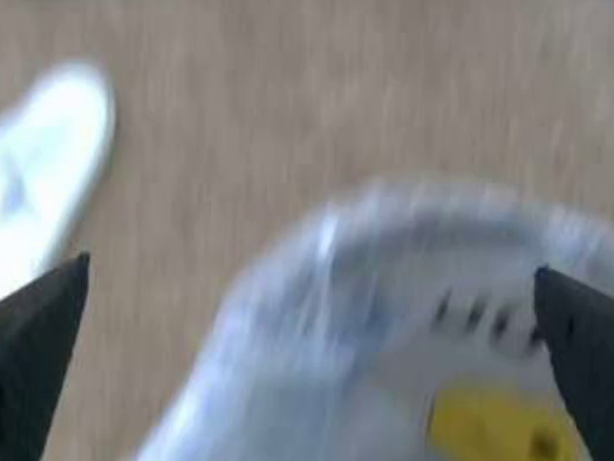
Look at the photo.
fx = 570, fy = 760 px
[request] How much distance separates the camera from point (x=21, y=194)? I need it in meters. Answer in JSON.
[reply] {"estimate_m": 0.529}
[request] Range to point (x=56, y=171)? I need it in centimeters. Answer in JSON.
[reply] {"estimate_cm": 54.2}
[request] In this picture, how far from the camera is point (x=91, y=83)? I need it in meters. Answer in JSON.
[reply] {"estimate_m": 0.596}
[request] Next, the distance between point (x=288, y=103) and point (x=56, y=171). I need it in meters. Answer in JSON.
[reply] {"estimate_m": 0.240}
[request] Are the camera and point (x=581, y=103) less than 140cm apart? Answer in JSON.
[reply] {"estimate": true}
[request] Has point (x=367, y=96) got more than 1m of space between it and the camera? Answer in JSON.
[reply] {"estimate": false}
